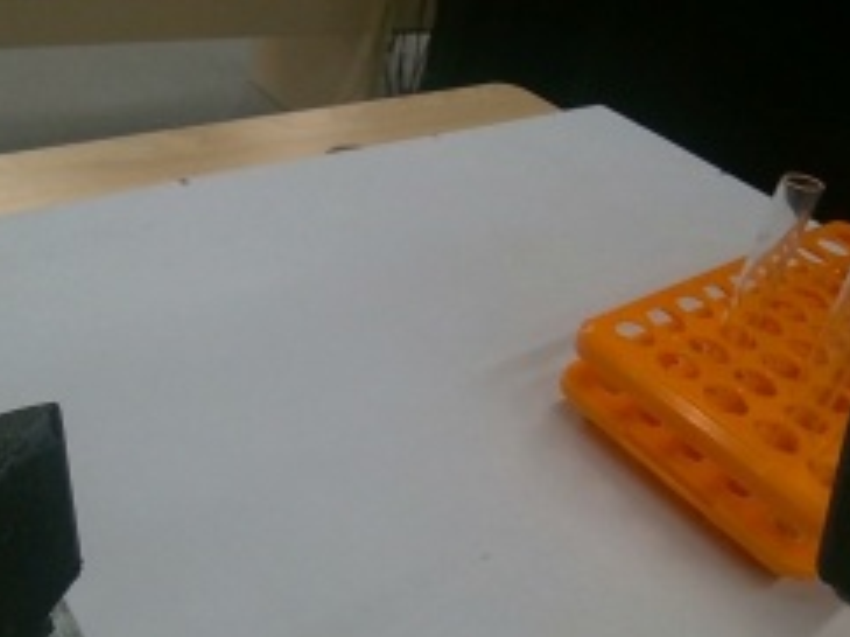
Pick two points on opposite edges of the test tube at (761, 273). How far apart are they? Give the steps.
Actual size ≈ 7.3 cm
Edges: (732, 341), (805, 175)
Size in the image = √((805 - 732)² + (341 - 175)²) = 181 px
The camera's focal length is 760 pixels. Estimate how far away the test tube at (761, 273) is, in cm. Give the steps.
Depth = focal length × actual size / size in the image = 760 × 7.3 / 181 = 30.7 cm
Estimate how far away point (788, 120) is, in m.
1.044
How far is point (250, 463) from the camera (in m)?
0.290
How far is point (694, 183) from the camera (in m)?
0.556
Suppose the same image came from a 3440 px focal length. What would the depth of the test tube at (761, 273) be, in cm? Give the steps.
Depth = focal length × actual size / size in the image = 3440 × 7.3 / 181 = 138.7 cm
